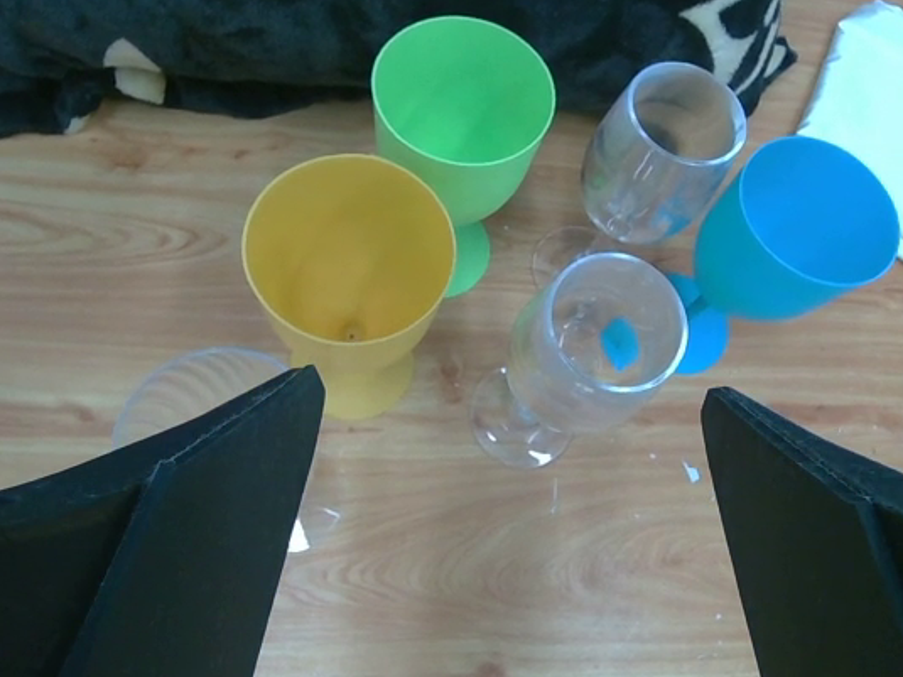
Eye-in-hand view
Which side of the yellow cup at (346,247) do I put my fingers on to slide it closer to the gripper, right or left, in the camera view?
left
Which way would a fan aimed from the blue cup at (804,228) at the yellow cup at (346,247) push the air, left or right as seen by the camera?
left
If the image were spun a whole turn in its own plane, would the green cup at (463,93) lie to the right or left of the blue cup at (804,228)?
left
